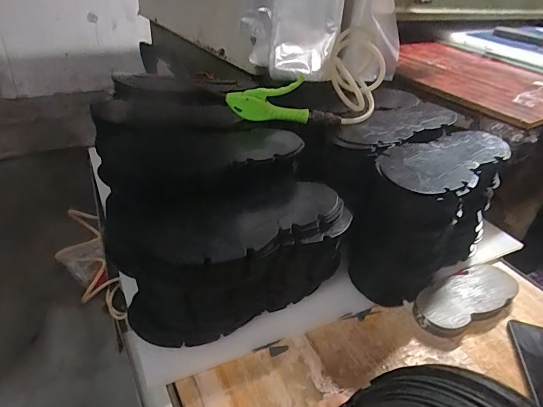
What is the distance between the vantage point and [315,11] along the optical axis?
2.086 ft

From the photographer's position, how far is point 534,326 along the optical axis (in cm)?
56.1

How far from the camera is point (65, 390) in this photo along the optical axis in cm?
113.8

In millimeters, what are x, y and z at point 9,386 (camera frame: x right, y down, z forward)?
(-805, 562, 1163)

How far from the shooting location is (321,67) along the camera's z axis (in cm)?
66.2

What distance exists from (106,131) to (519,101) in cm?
81.4

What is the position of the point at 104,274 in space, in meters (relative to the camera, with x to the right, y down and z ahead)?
(-0.424, 0.181, 0.963)

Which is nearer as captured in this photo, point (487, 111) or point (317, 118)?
point (317, 118)

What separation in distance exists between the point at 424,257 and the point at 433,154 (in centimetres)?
15.5

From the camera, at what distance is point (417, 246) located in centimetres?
51.2

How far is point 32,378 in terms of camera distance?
46.31 inches

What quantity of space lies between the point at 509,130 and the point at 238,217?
1.885ft

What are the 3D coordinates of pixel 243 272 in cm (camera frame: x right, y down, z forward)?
(-3.1, 7.5, 41.1)

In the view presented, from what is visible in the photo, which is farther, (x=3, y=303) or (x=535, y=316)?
(x=3, y=303)

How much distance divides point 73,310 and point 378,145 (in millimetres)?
1249

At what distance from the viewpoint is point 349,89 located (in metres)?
0.659

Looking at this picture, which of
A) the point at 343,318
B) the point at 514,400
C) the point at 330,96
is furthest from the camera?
the point at 330,96

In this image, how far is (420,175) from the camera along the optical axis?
19.65 inches

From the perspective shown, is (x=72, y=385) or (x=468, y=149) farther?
(x=72, y=385)

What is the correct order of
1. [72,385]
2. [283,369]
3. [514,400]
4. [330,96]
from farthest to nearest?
[72,385] > [330,96] > [283,369] > [514,400]

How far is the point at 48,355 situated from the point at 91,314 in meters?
0.174

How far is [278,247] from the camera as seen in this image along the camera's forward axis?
446 millimetres

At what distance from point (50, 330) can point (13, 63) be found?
139.4 centimetres
